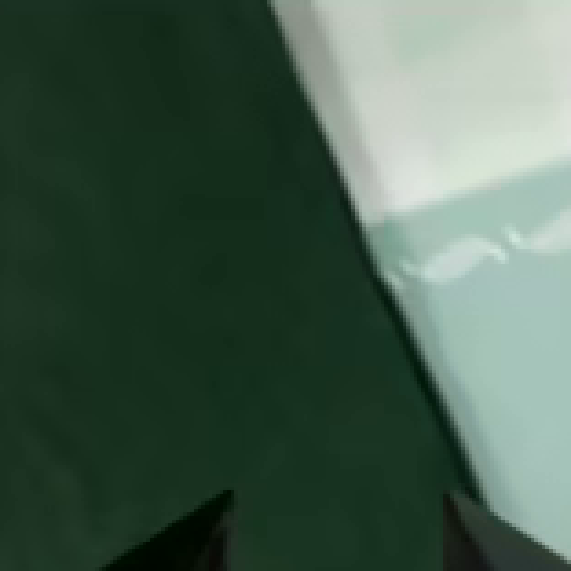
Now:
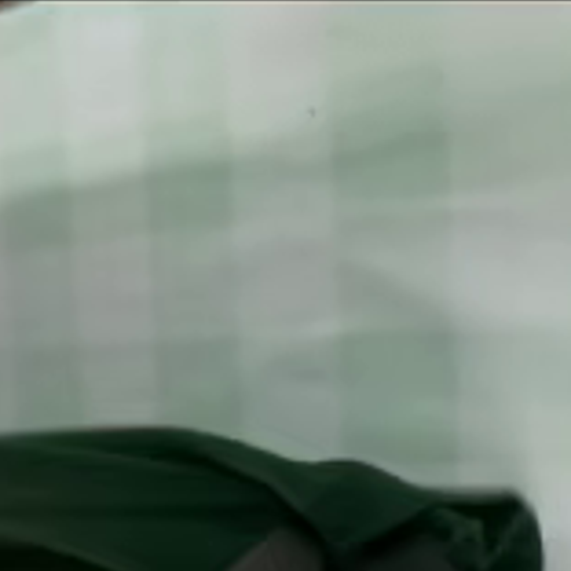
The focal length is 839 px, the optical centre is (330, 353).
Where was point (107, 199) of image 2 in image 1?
out of view
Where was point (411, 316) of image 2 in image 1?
out of view
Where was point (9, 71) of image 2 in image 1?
out of view
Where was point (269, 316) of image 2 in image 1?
out of view
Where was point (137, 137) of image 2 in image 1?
out of view
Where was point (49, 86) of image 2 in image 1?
out of view
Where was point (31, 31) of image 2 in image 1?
out of view
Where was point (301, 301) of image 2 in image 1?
out of view
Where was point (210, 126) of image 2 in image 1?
out of view
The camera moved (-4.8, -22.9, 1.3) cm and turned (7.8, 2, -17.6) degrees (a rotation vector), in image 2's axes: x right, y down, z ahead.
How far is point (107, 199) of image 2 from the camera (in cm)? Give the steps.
Same point in image 1: out of view, so can't triangulate
Depth ≈ 32.7 cm
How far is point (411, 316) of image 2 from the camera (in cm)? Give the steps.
Same point in image 1: out of view, so can't triangulate
Depth ≈ 26.1 cm
